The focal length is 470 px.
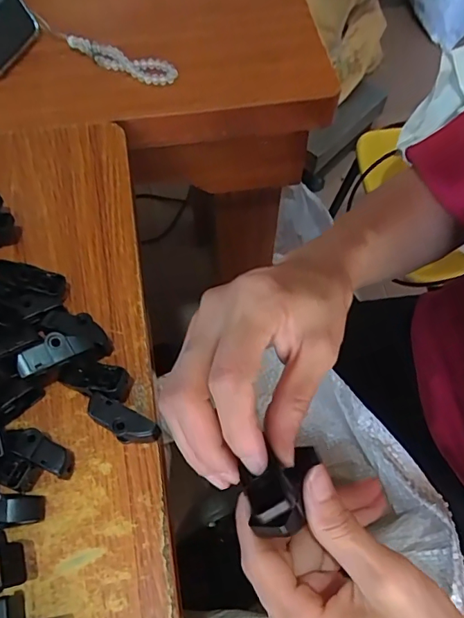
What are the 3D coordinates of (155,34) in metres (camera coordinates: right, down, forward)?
(-0.073, -0.253, 0.508)

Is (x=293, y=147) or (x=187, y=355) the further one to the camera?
(x=293, y=147)

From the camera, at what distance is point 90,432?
289mm

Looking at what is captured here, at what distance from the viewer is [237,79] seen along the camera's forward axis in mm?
476

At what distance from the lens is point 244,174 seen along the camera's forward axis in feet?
1.78

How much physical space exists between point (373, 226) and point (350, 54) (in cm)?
105.3

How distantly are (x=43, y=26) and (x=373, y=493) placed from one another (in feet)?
1.70

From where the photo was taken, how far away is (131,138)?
0.46 m

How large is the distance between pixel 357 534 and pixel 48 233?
311 millimetres

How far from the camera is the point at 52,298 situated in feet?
1.07

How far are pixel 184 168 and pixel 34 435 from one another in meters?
0.34

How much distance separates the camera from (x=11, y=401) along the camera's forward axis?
28.1cm

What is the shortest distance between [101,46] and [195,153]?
12.0 cm

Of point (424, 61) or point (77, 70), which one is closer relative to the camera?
point (77, 70)

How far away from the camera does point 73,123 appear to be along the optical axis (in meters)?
0.45

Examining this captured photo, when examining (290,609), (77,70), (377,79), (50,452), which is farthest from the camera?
(377,79)

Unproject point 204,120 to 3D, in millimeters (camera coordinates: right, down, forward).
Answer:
(-24, -162, 461)

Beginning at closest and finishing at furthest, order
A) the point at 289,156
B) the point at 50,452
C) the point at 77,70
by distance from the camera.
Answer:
the point at 50,452, the point at 77,70, the point at 289,156

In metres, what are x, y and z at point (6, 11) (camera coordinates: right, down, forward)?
(-0.201, -0.257, 0.479)

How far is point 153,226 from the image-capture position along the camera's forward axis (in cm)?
111.7

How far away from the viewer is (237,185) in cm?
55.6

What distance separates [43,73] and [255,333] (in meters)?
0.42
